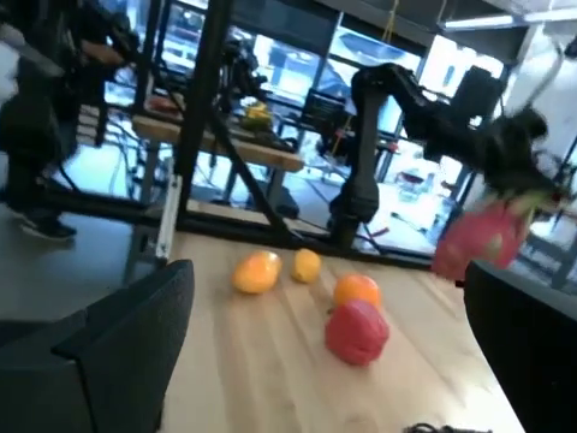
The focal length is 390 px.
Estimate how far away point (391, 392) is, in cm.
49.5
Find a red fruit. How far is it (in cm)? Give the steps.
Pixel: (356, 326)
Edges: (342, 360), (370, 304)
Apparent size = √((370 − 342)² + (360 − 304)²) = 63 px
Physical size ≈ 8.3 cm
Depth = focal length × physical size / apparent size = 390 × 8.3 / 63 = 51.4 cm
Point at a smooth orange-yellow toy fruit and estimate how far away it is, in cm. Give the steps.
Pixel: (257, 271)
Edges: (238, 265), (277, 279)
Apparent size = √((277 − 238)² + (279 − 265)²) = 41 px
Physical size ≈ 6.7 cm
Depth = focal length × physical size / apparent size = 390 × 6.7 / 41 = 63.7 cm
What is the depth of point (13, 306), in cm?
166.5
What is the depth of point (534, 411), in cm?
8.0
